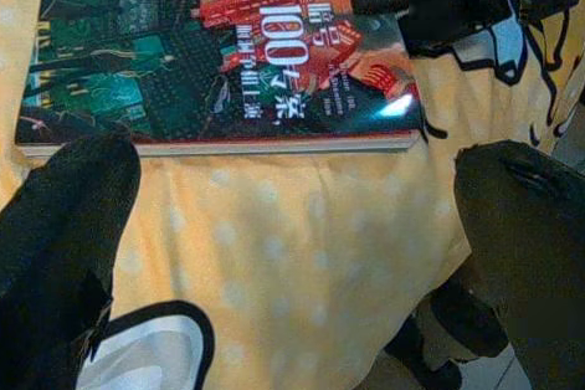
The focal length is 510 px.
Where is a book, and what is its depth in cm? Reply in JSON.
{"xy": [190, 47], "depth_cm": 27.5}
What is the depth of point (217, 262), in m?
0.236
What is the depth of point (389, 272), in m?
0.279
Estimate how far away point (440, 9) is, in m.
0.282
